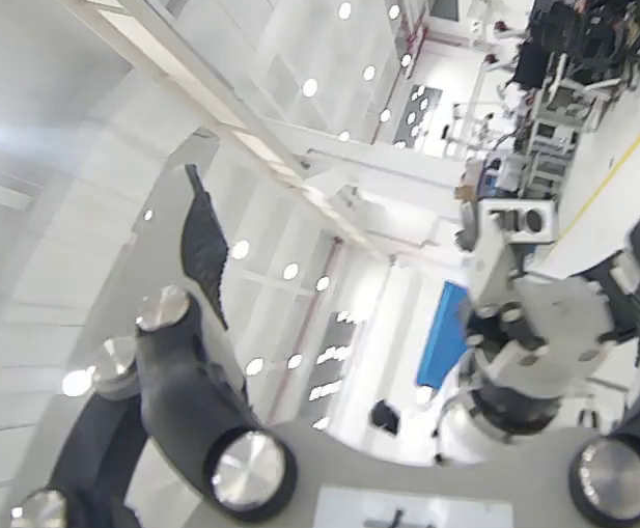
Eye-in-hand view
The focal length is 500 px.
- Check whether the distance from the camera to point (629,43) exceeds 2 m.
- yes
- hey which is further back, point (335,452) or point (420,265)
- point (420,265)
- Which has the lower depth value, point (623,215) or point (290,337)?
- point (623,215)
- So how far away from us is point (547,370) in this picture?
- ~0.32 m
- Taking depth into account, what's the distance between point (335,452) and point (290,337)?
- ~7.69 m
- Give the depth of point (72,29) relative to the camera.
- ~3.97 m
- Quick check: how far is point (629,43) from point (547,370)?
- ~4.83 m
